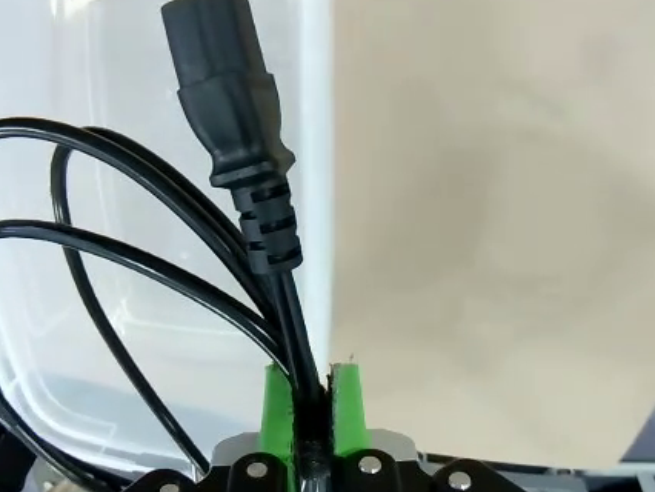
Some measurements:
Along the camera's viewing axis, the point at [425, 366] is 41 centimetres out.
A straight line from the point at [36, 275] to the point at [368, 179] would be 23 centimetres long.
As far as I can tell, the point at [186, 143] is 35 centimetres from the camera.
Of the two, the point at [600, 417] and the point at [368, 179], the one nearest the camera is the point at [368, 179].
As the crow flies, the point at [425, 366] to the point at [186, 143] is 24 centimetres.
